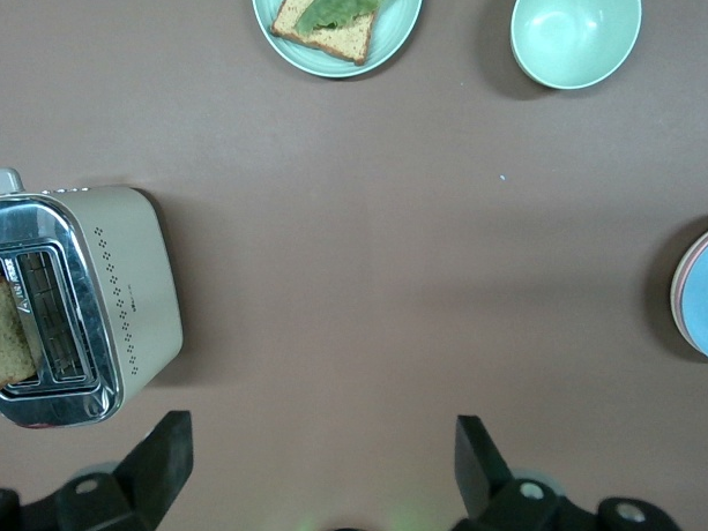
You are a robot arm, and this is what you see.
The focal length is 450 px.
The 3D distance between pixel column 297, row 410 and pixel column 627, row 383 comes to 18 inches.
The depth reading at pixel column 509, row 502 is 4 inches.
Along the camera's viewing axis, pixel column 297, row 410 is 26 inches out.
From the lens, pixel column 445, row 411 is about 25 inches away.
